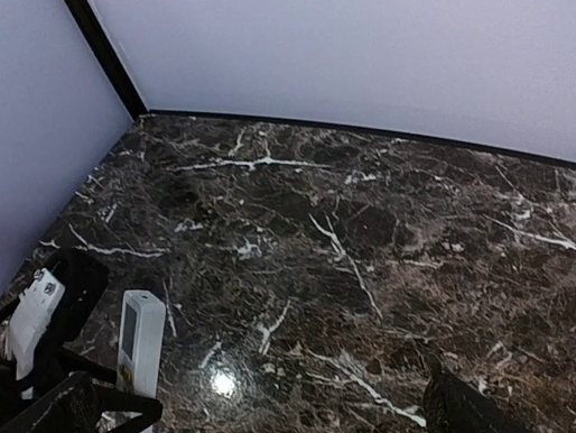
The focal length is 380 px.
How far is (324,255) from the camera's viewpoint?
463 mm

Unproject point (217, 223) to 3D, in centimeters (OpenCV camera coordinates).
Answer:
(-9.8, 1.0, 53.0)

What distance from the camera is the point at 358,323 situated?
40.0 cm

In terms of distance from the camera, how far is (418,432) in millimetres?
316

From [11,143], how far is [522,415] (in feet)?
2.758

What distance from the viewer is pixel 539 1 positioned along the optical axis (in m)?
0.338

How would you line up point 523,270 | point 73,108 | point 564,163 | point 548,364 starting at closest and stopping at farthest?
point 548,364
point 523,270
point 564,163
point 73,108

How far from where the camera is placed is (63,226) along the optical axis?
23.81 inches

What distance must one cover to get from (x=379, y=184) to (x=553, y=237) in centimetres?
24.4

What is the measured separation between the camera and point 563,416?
28.1 cm

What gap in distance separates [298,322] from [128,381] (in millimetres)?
221

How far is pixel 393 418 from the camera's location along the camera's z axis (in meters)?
0.330

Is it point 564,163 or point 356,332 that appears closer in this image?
point 356,332

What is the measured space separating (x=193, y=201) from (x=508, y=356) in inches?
18.44

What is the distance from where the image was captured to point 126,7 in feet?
1.936

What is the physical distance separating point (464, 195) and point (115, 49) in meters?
0.709

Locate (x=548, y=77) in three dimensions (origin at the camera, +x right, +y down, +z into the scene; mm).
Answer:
(347, -176, 404)

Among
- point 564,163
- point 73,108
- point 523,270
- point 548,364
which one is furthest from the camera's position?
point 73,108

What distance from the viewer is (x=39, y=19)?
54.6 centimetres

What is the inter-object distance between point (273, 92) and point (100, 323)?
18.01 inches

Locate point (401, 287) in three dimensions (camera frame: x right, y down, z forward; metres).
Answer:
(0.128, 0.080, 0.414)

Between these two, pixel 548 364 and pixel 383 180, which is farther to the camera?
pixel 383 180

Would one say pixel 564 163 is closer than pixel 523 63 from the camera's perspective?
No
